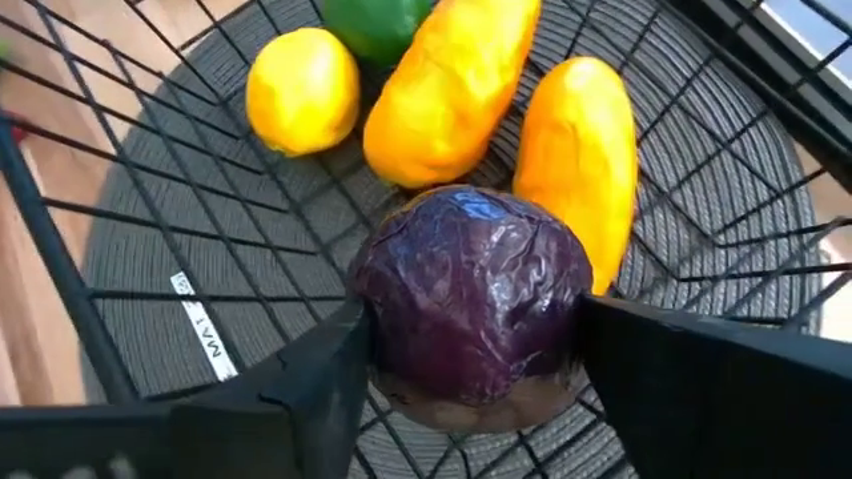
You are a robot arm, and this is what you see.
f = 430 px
<question>aligned with the green fruit near 380,25 within 0.05 m? Write 1 for yes and 0 for no.</question>
<answer>0</answer>
<question>From the jaws, how far left or right is the lemon near 304,91 in m? Round it.</question>
<answer>0.07 m to the left.</answer>
<question>How should I move — left/right, up/down — so the gripper aims at the round purple vegetable near 469,313 in m? Round it.</question>
<answer>0.00 m to the left / 0.01 m up.</answer>
<question>What distance along the pointing axis separates the jaws from the green fruit near 380,25 in m? Round it.</question>
<answer>0.13 m.</answer>
